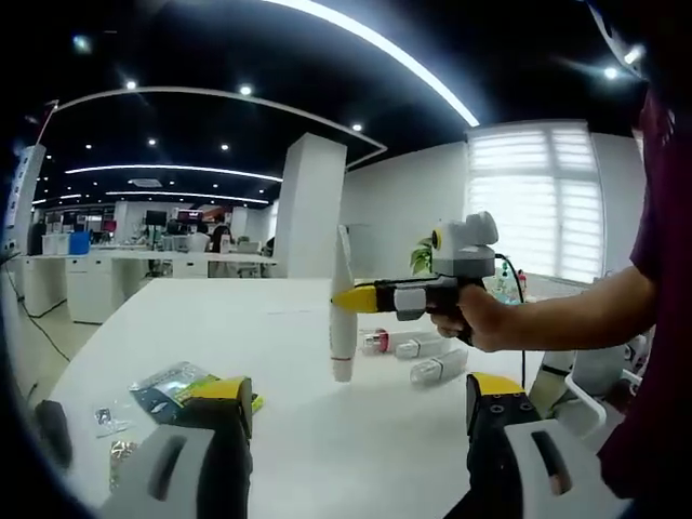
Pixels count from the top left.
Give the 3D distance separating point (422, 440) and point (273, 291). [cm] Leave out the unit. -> 75.4
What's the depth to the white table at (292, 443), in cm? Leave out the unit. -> 16.3
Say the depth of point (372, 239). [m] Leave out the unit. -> 3.608
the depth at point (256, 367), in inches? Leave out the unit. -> 11.5
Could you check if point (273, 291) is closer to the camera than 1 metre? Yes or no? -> yes
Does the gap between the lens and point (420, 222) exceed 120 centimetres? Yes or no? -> yes
